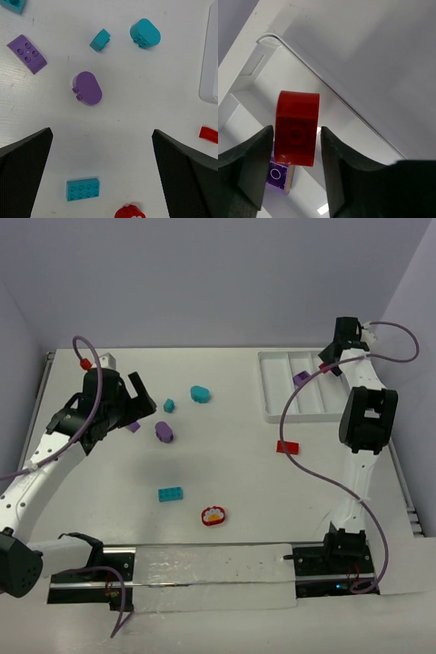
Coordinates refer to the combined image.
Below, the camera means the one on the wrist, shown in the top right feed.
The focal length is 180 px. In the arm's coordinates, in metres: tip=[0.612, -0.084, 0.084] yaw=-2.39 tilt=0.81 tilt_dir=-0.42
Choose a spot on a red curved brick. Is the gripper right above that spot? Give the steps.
Red curved brick: at (297, 123)
Going straight down, the gripper lands at: (296, 130)
Offset right in the image ≈ 0.008 m
Offset up in the image ≈ 0.010 m
Image right, in the arm's axes = (cos(yaw), sin(yaw)) = (cos(-2.39), sin(-2.39)) = (-0.731, -0.683)
Image up, in the arm's axes = (-sin(yaw), cos(yaw)) = (0.683, -0.731)
Move = offset right × image right + offset up × image up = 0.008 × (-0.731, -0.683) + 0.010 × (0.683, -0.731) = (0.001, -0.013) m
Goal = tip + move = (0.612, -0.084) + (0.001, -0.013) = (0.613, -0.097) m
Distance to move = √(0.001² + (-0.013)²) = 0.013 m
Lined up (within 0.02 m)? 0.013 < 0.02, so yes
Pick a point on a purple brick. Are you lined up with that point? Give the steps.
Purple brick: at (276, 175)
Going straight down, the gripper lands at: (296, 130)
Offset right in the image ≈ -0.043 m
Offset up in the image ≈ -0.068 m
Image right, in the arm's axes = (cos(yaw), sin(yaw)) = (cos(-2.39), sin(-2.39)) = (-0.731, -0.683)
Image up, in the arm's axes = (-sin(yaw), cos(yaw)) = (0.683, -0.731)
Move = offset right × image right + offset up × image up = -0.043 × (-0.731, -0.683) + (-0.068) × (0.683, -0.731) = (-0.015, 0.079) m
Goal = tip + move = (0.612, -0.084) + (-0.015, 0.079) = (0.597, -0.005) m
Distance to move = √((-0.015)² + 0.079²) = 0.080 m
Lined up (within 0.02 m)? 0.080 ≥ 0.02, so no
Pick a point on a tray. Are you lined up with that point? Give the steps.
Tray: at (245, 73)
Going straight down, the gripper lands at: (296, 130)
Offset right in the image ≈ -0.073 m
Offset up in the image ≈ 0.049 m
Image right, in the arm's axes = (cos(yaw), sin(yaw)) = (cos(-2.39), sin(-2.39)) = (-0.731, -0.683)
Image up, in the arm's axes = (-sin(yaw), cos(yaw)) = (0.683, -0.731)
Move = offset right × image right + offset up × image up = -0.073 × (-0.731, -0.683) + 0.049 × (0.683, -0.731) = (0.087, 0.014) m
Goal = tip + move = (0.612, -0.084) + (0.087, 0.014) = (0.699, -0.070) m
Distance to move = √(0.087² + 0.014²) = 0.088 m
Lined up (within 0.02 m)? 0.088 ≥ 0.02, so no
